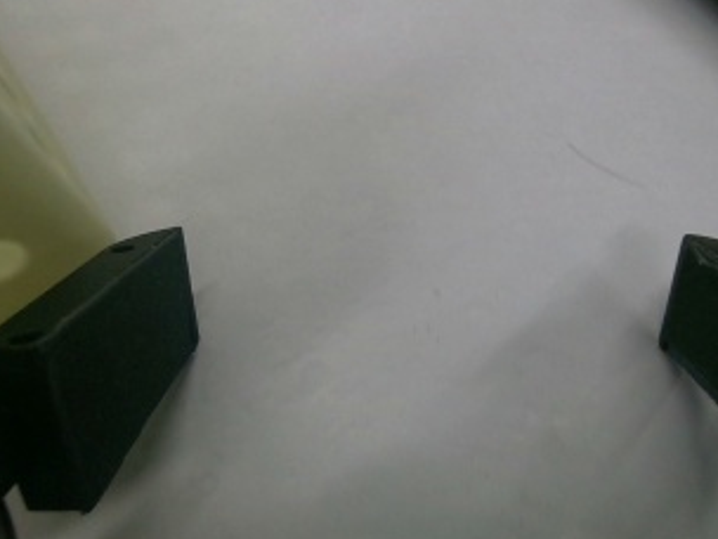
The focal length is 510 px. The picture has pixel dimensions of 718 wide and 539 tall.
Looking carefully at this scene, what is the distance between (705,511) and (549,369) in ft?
0.114

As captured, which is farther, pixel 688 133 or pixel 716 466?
pixel 688 133

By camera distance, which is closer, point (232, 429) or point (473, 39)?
point (232, 429)

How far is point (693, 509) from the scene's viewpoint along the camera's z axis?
8.4 cm

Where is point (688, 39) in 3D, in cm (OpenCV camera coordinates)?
(8.8, -6.2, 13.0)

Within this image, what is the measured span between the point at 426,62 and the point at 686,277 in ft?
0.265

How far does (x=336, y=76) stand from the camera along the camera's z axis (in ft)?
0.416

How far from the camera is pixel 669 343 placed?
93mm

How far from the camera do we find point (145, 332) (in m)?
0.080

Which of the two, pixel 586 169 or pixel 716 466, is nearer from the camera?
pixel 716 466

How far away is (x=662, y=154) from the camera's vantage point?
4.52 inches

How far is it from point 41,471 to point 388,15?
124mm

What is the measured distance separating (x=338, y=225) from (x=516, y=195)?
1.56 inches

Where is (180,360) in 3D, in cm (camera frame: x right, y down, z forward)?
(-3.1, 1.6, 9.2)

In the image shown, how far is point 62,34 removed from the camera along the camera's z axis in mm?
135

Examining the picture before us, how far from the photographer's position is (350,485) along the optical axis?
0.089 metres

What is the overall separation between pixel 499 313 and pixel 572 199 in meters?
0.033

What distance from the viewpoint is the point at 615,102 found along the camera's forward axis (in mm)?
121

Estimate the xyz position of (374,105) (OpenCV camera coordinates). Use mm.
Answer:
(4, -39, 123)

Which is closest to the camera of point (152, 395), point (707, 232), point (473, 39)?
point (152, 395)

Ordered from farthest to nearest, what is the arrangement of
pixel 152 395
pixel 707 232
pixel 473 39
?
pixel 473 39
pixel 707 232
pixel 152 395

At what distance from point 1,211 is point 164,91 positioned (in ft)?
0.194

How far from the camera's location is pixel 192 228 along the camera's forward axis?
0.365ft
